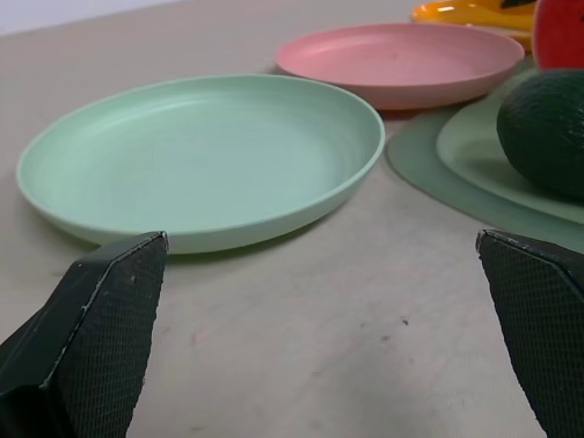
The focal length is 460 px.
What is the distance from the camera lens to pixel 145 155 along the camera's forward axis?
26.9 cm

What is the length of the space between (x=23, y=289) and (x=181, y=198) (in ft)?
0.268

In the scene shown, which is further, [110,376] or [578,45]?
[578,45]

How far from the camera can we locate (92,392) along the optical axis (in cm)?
6.6

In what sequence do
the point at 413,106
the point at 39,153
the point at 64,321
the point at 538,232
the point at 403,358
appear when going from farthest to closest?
the point at 413,106, the point at 39,153, the point at 538,232, the point at 403,358, the point at 64,321

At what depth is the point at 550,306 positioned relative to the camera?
0.073m

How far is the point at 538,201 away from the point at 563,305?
0.159 metres

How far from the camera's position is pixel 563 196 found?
209mm

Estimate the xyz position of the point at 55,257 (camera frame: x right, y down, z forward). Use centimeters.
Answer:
(-10.5, 1.7, 19.9)

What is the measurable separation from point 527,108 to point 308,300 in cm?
12.9

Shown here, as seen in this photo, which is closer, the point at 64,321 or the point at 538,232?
the point at 64,321

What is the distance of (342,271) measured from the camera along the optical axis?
0.607 feet

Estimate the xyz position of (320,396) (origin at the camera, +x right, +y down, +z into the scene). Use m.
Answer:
(0.009, 0.054, 0.139)

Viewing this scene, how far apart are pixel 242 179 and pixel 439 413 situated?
152 mm

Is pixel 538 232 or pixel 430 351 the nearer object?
pixel 430 351

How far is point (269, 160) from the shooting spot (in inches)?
10.17

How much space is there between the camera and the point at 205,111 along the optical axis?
0.315 meters

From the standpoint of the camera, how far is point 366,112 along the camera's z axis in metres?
0.259

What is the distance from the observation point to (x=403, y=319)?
0.163 metres

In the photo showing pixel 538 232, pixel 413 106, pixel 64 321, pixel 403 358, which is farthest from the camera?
pixel 413 106

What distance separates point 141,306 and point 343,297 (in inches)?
3.93

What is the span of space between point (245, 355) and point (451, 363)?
67 millimetres

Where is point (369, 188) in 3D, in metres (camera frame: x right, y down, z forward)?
(0.039, -0.016, 0.236)
